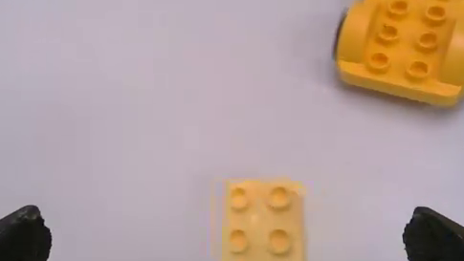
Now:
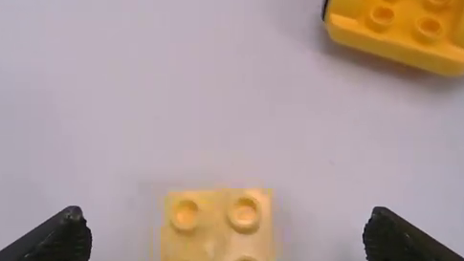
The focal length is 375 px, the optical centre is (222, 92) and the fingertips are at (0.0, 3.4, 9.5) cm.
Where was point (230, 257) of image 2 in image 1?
[268, 227]
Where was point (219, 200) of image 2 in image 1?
[261, 188]
